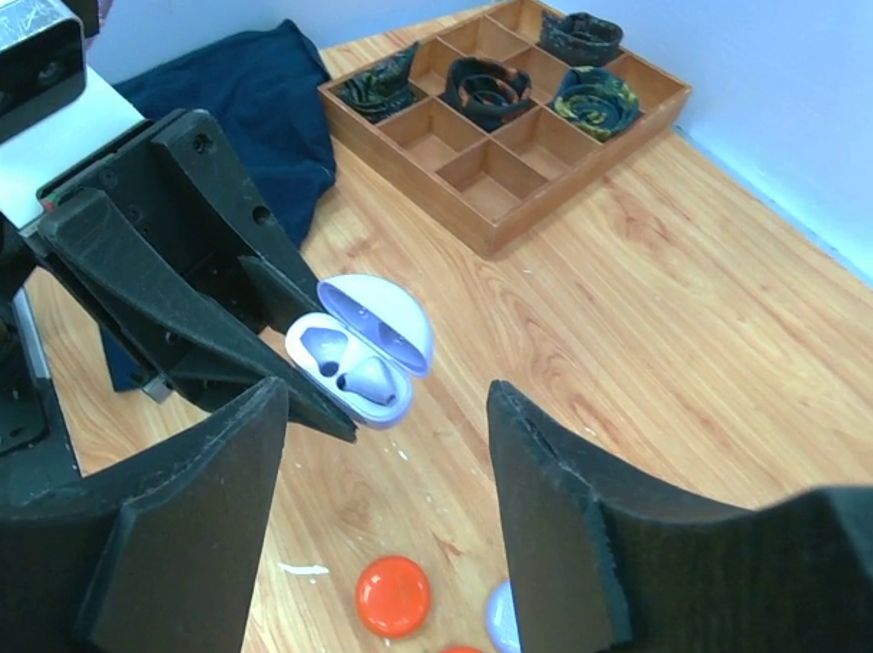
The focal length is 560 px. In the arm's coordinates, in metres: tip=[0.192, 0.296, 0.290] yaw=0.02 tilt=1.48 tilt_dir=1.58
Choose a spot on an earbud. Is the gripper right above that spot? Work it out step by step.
Earbud: at (371, 381)
Going straight down, the gripper lands at: (368, 579)
Gap right in the picture ~ -0.004 m
Gap up in the picture ~ 0.018 m
Picture right, in the arm's axes = (cos(yaw), sin(yaw)) = (cos(0.02), sin(0.02)) = (1.000, 0.020)
Picture up, in the arm's axes = (-sin(yaw), cos(yaw)) = (-0.020, 1.000)
Move = gap right * picture right + gap up * picture up = -0.004 * (1.000, 0.020) + 0.018 * (-0.020, 1.000) = (-0.004, 0.018) m
Goal = tip + move = (0.192, 0.296) + (-0.004, 0.018) = (0.188, 0.314) m
Distance to move = sqrt((-0.004)**2 + 0.018**2) = 0.018 m
Lined up (within 0.02 m)? 0.018 < 0.02, so yes
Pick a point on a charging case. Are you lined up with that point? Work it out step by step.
Charging case: at (374, 321)
Going straight down, the gripper lands at: (368, 579)
Gap right in the picture ~ -0.003 m
Gap up in the picture ~ 0.037 m
Picture right, in the arm's axes = (cos(yaw), sin(yaw)) = (cos(0.02), sin(0.02)) = (1.000, 0.020)
Picture up, in the arm's axes = (-sin(yaw), cos(yaw)) = (-0.020, 1.000)
Move = gap right * picture right + gap up * picture up = -0.003 * (1.000, 0.020) + 0.037 * (-0.020, 1.000) = (-0.004, 0.037) m
Goal = tip + move = (0.192, 0.296) + (-0.004, 0.037) = (0.188, 0.333) m
Distance to move = sqrt((-0.004)**2 + 0.037**2) = 0.037 m
Lined up (within 0.02 m)? 0.037 >= 0.02, so no
